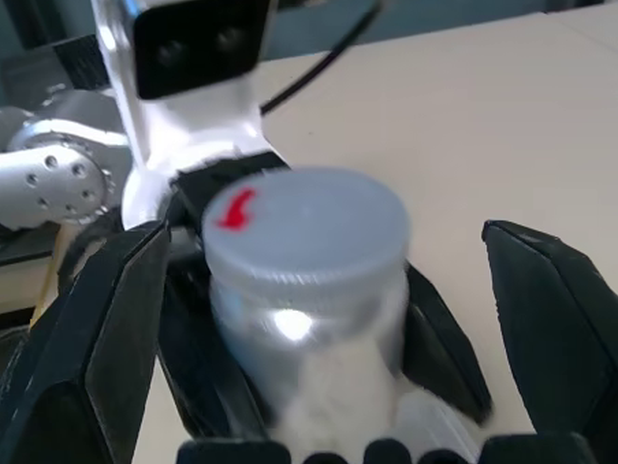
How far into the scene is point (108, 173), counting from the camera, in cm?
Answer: 22.4 cm
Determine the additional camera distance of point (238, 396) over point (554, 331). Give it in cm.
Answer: 4.0 cm
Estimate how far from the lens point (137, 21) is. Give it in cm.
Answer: 14.3 cm
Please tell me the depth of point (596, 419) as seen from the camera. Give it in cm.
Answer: 8.3 cm
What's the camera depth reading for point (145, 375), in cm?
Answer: 10.1 cm
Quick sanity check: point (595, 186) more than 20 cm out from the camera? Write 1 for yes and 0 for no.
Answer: 1
